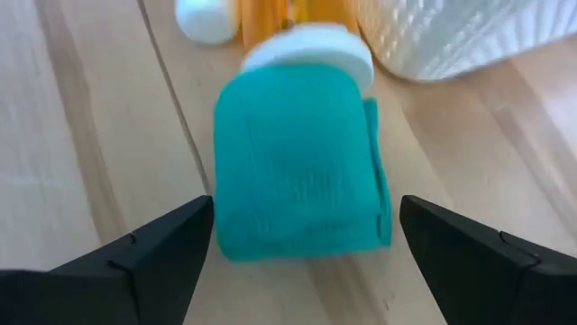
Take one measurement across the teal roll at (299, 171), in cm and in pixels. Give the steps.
Physical size ≈ 5.5 cm
Edge pixels: (291, 65), (306, 256)
Size in pixels = sqrt((306 - 291)^2 + (256 - 65)^2) = 192 px
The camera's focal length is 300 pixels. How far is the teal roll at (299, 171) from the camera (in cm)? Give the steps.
Distance from the camera = focal length * physical size / size in pixels = 300 * 5.5 / 192 = 8.6 cm
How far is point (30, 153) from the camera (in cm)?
13.4
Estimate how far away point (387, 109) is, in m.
0.128
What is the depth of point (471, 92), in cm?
12.9
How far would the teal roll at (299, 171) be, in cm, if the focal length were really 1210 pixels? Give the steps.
Distance from the camera = focal length * physical size / size in pixels = 1210 * 5.5 / 192 = 34.7 cm
